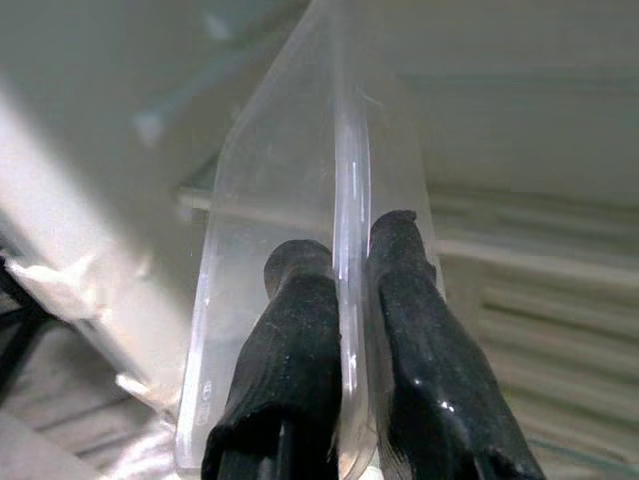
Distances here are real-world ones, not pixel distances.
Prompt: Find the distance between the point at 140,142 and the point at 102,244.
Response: The distance separating the point at 140,142 and the point at 102,244 is roughly 5.9 cm.

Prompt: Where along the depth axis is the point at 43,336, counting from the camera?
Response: Relative to the camera, the point at 43,336 sits at a depth of 104.4 cm.

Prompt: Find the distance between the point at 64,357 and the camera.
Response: The point at 64,357 is at a depth of 99.0 cm.

